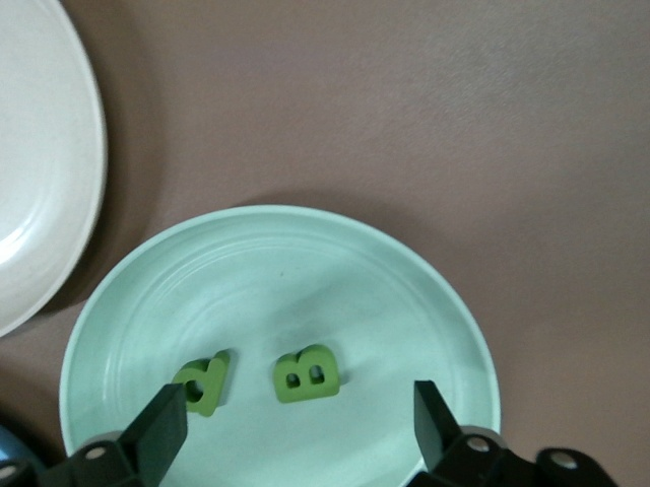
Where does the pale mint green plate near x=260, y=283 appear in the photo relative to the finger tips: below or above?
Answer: Above.
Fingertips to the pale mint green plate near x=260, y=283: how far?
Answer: Roughly 55 mm.
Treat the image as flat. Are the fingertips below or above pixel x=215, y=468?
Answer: Above.
